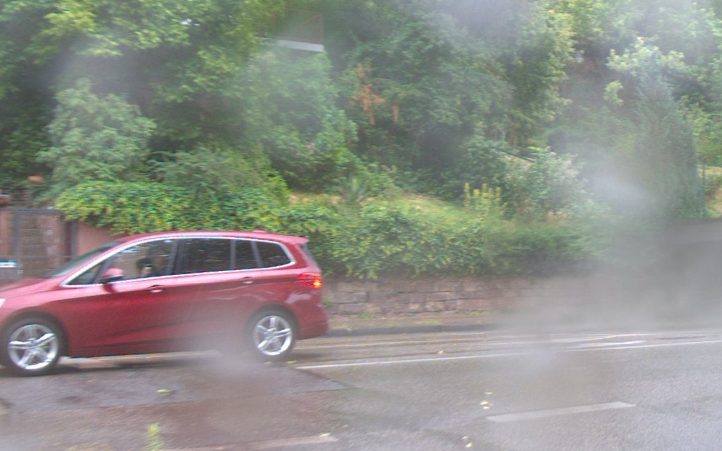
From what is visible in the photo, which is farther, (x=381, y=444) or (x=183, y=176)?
(x=183, y=176)

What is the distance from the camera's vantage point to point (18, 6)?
68.4 feet

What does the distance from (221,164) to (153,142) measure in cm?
385

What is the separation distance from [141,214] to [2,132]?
6432 millimetres

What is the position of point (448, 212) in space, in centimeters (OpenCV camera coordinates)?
(229, -34, 2591)

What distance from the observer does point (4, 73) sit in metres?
21.9

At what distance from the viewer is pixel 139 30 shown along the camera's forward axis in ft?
69.1

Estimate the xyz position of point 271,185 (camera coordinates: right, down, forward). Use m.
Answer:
(-1.85, -0.80, 21.27)

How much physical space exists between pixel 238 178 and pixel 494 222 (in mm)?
5942

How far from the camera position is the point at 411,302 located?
2217 cm

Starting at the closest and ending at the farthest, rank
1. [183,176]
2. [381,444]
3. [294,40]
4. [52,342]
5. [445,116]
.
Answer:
[381,444] < [52,342] < [183,176] < [445,116] < [294,40]

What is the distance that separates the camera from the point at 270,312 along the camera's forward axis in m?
12.6

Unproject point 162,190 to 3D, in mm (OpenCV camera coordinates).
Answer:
(-3813, -641, 19723)

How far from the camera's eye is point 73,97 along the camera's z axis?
66.9 feet

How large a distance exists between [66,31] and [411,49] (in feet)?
32.6

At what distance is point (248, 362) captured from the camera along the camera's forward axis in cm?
1252

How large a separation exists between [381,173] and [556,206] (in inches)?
194

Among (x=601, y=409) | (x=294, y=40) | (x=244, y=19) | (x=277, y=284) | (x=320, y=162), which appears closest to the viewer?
(x=601, y=409)

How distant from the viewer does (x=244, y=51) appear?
22.9 meters

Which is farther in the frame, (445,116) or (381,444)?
(445,116)

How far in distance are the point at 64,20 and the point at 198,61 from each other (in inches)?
121

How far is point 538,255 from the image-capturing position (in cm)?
2345

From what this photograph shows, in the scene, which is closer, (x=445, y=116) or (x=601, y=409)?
(x=601, y=409)
